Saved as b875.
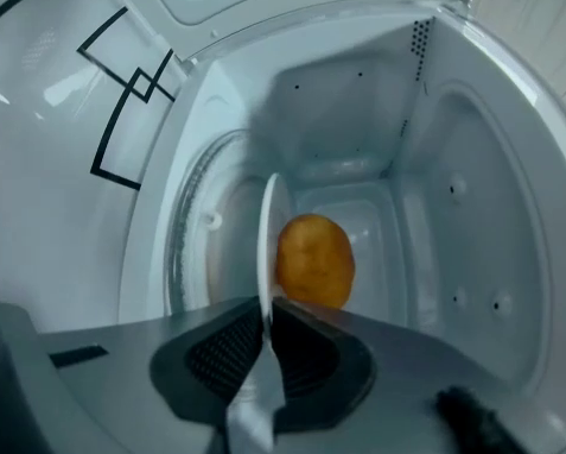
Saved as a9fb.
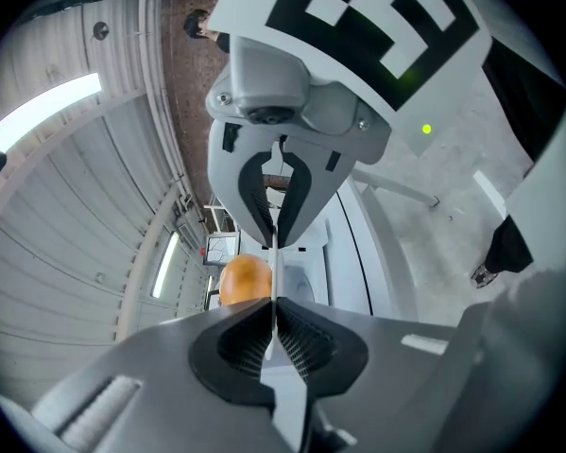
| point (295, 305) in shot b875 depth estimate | 0.102 meters |
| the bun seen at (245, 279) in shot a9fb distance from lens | 0.138 meters |
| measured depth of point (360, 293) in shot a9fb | 0.268 meters |
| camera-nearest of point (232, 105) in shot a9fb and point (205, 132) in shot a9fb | point (232, 105) in shot a9fb |
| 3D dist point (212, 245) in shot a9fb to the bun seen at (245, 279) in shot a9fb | 0.383 meters |
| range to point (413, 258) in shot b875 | 0.218 meters |
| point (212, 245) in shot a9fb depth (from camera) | 0.460 meters |
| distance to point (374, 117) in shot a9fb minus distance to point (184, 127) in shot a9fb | -1.804 meters |
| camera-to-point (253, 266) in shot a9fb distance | 0.146 meters |
